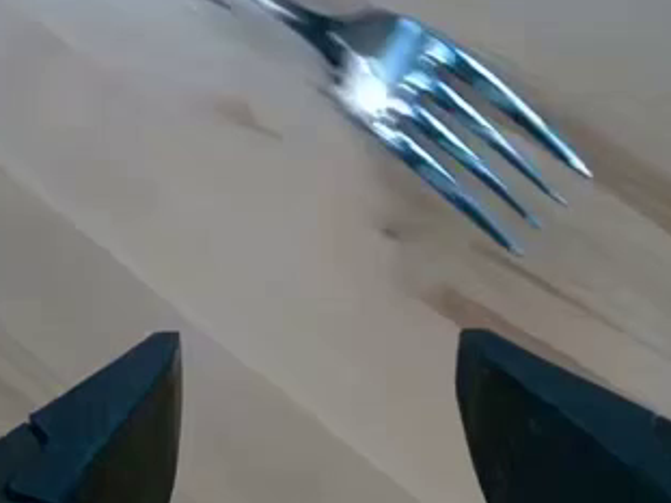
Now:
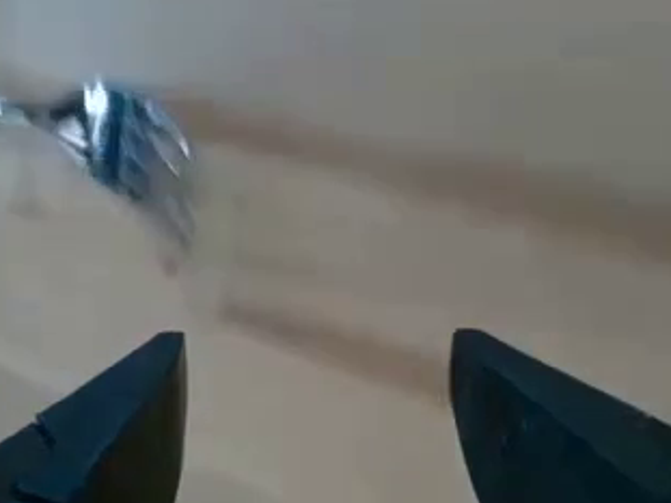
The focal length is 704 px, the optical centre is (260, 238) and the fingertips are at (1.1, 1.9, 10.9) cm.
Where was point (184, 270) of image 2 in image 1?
[410, 239]
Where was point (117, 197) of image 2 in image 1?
[362, 139]
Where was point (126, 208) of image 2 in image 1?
[365, 152]
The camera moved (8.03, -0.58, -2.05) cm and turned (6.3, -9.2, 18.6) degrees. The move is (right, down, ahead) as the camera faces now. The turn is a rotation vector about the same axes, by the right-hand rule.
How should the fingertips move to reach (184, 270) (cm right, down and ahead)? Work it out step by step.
In image 1: (410, 239)
Lens distortion: small
With the camera's turn undone = (410, 239) rotated by (-6.3, 9.2, -18.6) degrees = (537, 248)
Shift in x = 537 - 184 = 353 px
Pixels from centre = 537 - 260 = 277 px
Depth = (focal length * move right - pixels from centre * move ahead) / shift = (704 * 8.03 - 277 * (-2.05)) / 353 = (5653.12 - (-567.85)) / 353 = 6220.97 / 353 = 17.6 cm
Right of the camera = (x - centre x) * depth / focal length = (184 - 260) * 17.6 / 704 = -1.9 cm
Down from the camera = (y - centre y) * depth / focal length = (270 - 238) * 17.6 / 704 = 0.8 cm
From the fingertips = (right, down, depth) - fingertips = (-1.9, 0.8, 17.6) - (1.1, 1.9, 10.9) = (-3.0, -1.1, 6.7) cm
Is that point where the fingertips would close? no
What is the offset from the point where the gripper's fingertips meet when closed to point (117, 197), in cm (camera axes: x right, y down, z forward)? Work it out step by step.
In image 1: (362, 139)
Lens distortion: small
With the camera's turn undone = (362, 139) rotated by (-6.3, 9.2, -18.6) degrees = (452, 168)
Shift in x = 452 - 117 = 335 px
Pixels from centre = 452 - 260 = 192 px
Depth = (focal length * move right - pixels from centre * move ahead) / shift = (704 * 8.03 - 192 * (-2.05)) / 335 = (5653.12 - (-393.6)) / 335 = 6046.72 / 335 = 18.0 cm
Right of the camera = (x - centre x) * depth / focal length = (117 - 260) * 18.0 / 704 = -3.7 cm
Down from the camera = (y - centre y) * depth / focal length = (197 - 238) * 18.0 / 704 = -1.0 cm
From the fingertips = (right, down, depth) - fingertips = (-3.7, -1.0, 18.0) - (1.1, 1.9, 10.9) = (-4.8, -2.9, 7.1) cm
Is that point where the fingertips would close? no
